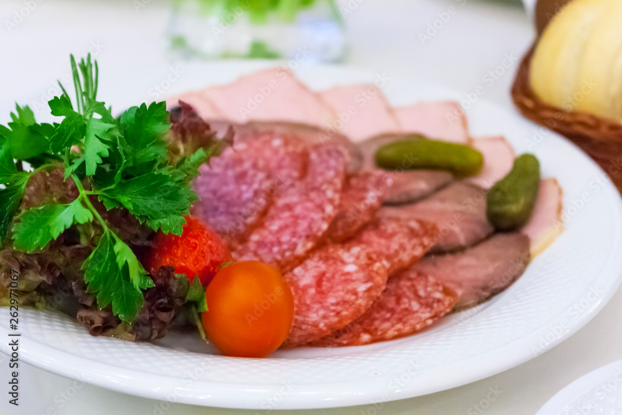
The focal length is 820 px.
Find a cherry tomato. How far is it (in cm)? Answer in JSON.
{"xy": [247, 309], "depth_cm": 25.0}
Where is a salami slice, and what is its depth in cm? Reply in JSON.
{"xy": [351, 276], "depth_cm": 28.2}
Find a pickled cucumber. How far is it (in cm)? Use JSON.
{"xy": [429, 156], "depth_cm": 34.7}
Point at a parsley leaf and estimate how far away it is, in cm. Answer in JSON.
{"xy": [153, 195], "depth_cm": 24.7}
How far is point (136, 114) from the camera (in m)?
0.253
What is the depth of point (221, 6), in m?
0.438
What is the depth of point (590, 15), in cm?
34.3
